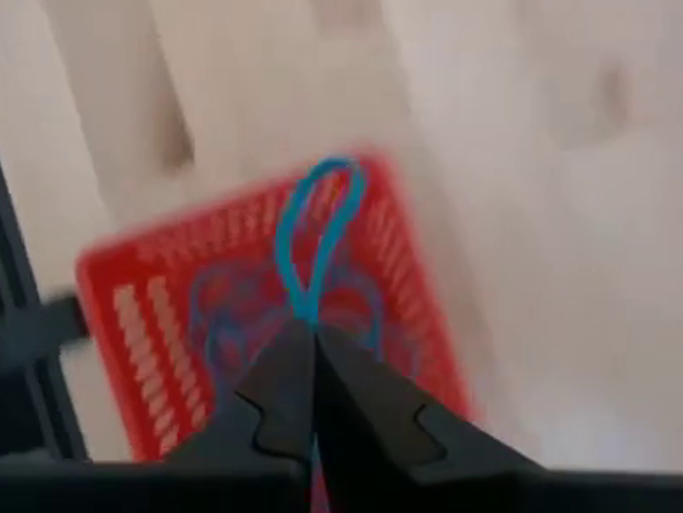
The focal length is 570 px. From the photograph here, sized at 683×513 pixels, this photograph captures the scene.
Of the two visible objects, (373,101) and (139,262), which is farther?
(373,101)

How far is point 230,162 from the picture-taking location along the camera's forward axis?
0.242 m

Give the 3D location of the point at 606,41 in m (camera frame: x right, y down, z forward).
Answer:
(0.101, -0.083, 0.233)

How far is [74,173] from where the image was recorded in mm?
245

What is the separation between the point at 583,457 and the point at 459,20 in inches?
7.11

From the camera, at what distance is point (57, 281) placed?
0.247 meters

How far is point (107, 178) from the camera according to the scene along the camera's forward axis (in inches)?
9.62

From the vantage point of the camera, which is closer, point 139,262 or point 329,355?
point 329,355

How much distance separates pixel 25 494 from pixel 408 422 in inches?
1.79

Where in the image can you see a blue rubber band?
(315, 243)

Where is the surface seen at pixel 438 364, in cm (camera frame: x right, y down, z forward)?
(3.0, 3.4, 18.9)

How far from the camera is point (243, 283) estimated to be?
24.1 cm

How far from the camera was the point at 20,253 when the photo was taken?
24.8cm

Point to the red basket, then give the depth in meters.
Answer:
(160,387), 0.212 meters

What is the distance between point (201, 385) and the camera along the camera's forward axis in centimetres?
23.9

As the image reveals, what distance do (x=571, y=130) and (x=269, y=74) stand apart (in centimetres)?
12.3

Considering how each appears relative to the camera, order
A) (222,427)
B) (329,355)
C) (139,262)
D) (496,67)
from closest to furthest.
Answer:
1. (222,427)
2. (329,355)
3. (139,262)
4. (496,67)

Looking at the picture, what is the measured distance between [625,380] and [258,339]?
14.5 centimetres

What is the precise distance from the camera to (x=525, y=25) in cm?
23.4
